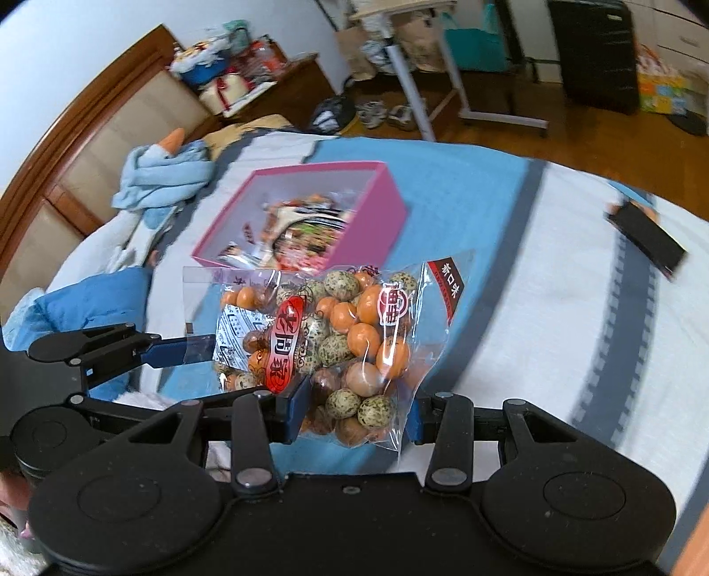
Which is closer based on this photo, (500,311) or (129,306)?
(500,311)

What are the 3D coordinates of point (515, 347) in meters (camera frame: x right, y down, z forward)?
(0.174, 0.041, 0.316)

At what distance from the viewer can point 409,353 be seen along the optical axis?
0.13m

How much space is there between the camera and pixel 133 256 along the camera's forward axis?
0.88 m

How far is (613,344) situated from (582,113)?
132.2 cm

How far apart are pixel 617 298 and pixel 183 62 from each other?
1.48 m

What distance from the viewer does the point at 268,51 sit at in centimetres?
101.0

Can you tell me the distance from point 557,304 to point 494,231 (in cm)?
13.6

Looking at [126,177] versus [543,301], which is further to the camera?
[126,177]

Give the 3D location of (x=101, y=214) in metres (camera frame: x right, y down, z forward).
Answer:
(-0.975, -0.370, 0.978)

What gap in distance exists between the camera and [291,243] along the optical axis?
17.45 inches

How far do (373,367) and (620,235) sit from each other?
391 mm

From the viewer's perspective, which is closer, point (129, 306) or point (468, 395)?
point (468, 395)

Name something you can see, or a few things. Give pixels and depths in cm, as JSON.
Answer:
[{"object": "bed", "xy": [553, 319], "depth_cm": 30.7}]

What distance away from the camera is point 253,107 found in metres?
1.04

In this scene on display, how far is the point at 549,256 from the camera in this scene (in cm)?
34.4

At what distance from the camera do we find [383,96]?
5.160 ft

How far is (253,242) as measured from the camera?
0.58 meters
